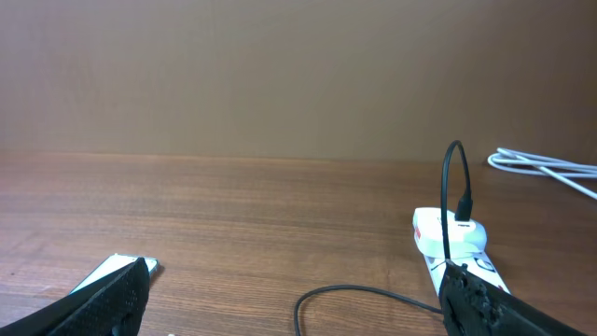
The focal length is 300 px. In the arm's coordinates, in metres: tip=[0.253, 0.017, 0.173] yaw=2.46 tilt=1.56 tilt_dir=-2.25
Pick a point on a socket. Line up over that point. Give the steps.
Socket: at (452, 233)
Spot straight below the gripper: below the picture
Gap right in the picture ≈ 0.165 m
Gap up in the picture ≈ 0.188 m
Picture right, in the arm's axes = (cos(yaw), sin(yaw)) = (cos(2.46), sin(2.46)) = (-0.777, 0.630)
Picture up, in the arm's axes = (-sin(yaw), cos(yaw)) = (-0.630, -0.777)
Move = gap right × picture right + gap up × picture up = 0.165 × (-0.777, 0.630) + 0.188 × (-0.630, -0.777) = (-0.247, -0.042) m
Goal = tip + move = (0.253, 0.017) + (-0.247, -0.042) = (0.006, -0.025) m
Distance to move = √((-0.247)² + (-0.042)²) = 0.251 m
Lined up to begin with (within 0.02 m)? 0.251 ≥ 0.02, so no
